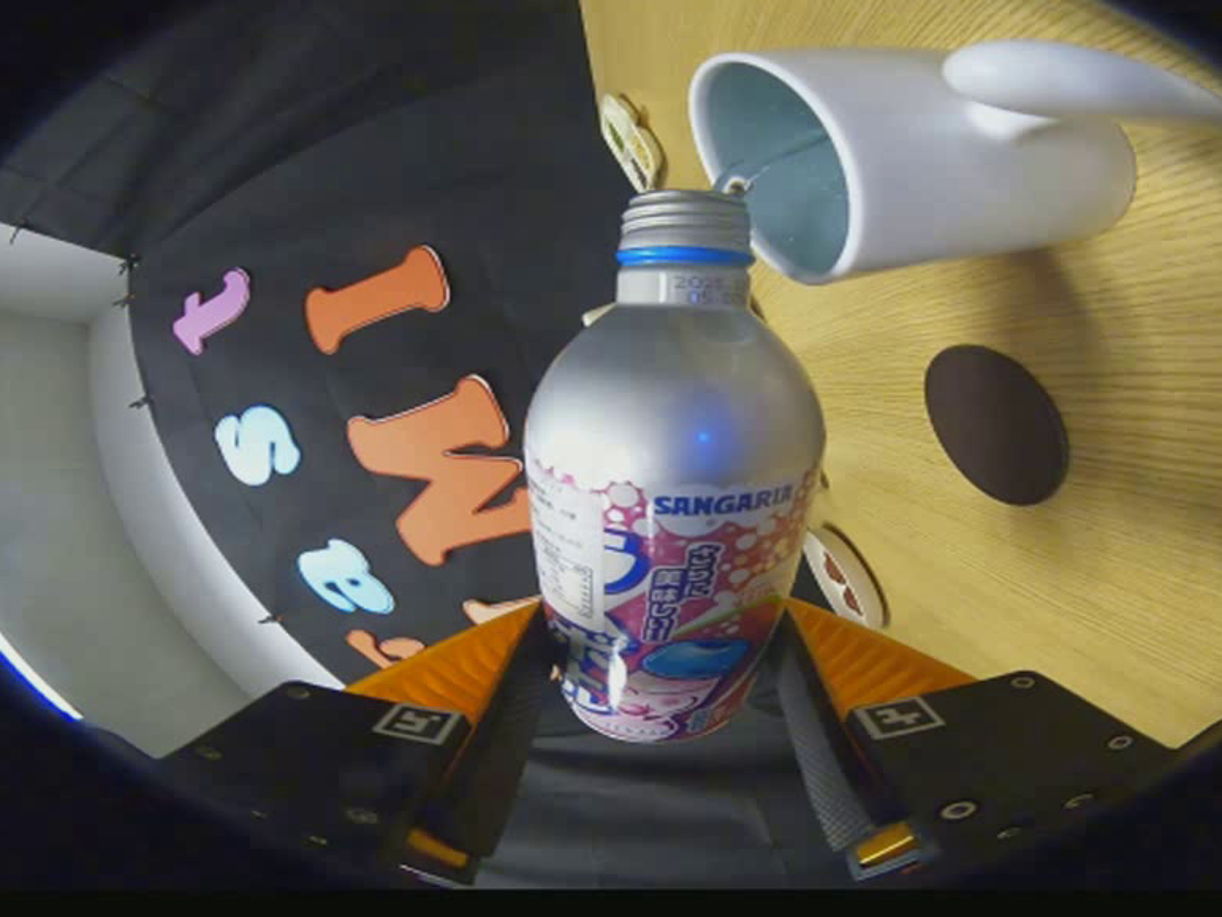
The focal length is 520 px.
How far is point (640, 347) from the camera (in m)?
0.094
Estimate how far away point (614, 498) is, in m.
0.091
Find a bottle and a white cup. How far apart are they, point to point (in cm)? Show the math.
Bottle: at (675, 426), depth ≈ 8.8 cm
White cup: at (915, 154), depth ≈ 7.2 cm
Gap in the image plane ≈ 7.2 cm
Depth gap = 8.8 - 7.2 = 1.6 cm
Distance = √(gap in the image plane² + depth gap²) = √(7.2² + 1.6²) = 7.4 cm
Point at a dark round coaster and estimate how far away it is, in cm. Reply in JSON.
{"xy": [991, 410], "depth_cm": 20.3}
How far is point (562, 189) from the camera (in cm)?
79.1
